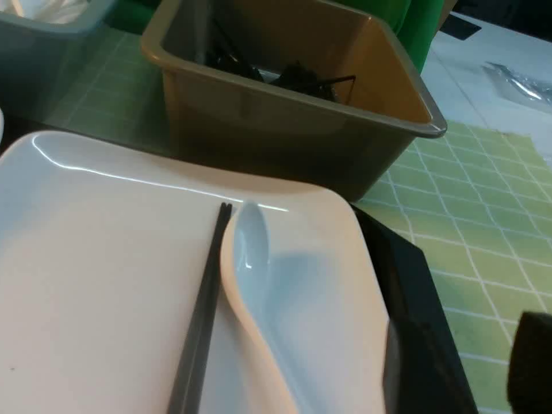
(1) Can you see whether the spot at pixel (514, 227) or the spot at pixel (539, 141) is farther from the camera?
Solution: the spot at pixel (539, 141)
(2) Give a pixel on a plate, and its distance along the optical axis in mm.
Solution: (75, 275), 296 mm
